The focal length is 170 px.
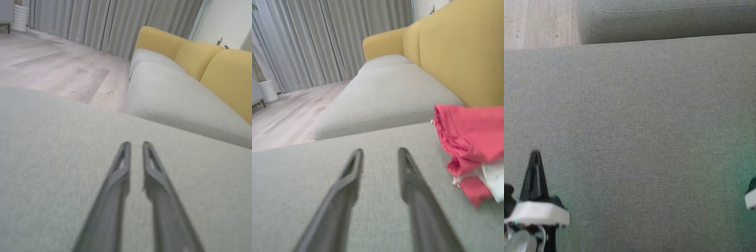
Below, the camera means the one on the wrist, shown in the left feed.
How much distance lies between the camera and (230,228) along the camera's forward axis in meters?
0.184

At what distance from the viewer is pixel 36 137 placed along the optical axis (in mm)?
241

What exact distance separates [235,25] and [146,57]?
103.2 cm

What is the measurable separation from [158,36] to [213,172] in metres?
2.727

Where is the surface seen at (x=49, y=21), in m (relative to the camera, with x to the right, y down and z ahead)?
(-1.366, -1.881, 3.179)

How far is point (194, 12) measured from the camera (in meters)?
3.032

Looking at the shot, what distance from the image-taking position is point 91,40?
3.305 meters

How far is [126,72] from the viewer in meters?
2.405

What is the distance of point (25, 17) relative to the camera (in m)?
2.593

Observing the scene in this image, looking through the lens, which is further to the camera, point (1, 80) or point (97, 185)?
point (1, 80)

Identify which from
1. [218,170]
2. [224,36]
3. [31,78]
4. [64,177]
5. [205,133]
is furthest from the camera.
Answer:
[224,36]

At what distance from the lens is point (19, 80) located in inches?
49.09

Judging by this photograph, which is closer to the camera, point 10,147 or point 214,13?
point 10,147

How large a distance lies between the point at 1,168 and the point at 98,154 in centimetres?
10.9

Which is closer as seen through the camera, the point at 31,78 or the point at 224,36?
the point at 31,78

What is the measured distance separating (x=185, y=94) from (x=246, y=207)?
1.985 ft

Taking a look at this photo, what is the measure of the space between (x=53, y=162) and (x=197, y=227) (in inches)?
7.16

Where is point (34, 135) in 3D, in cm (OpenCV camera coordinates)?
(-12.7, 1.3, 24.5)

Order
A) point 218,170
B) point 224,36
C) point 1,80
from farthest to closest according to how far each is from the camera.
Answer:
point 224,36
point 1,80
point 218,170

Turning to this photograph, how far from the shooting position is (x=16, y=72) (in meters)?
1.340

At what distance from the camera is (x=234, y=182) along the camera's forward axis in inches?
10.25

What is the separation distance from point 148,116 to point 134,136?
0.298 metres

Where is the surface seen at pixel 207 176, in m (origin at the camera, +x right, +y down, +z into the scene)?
(0.128, 0.079, 0.257)
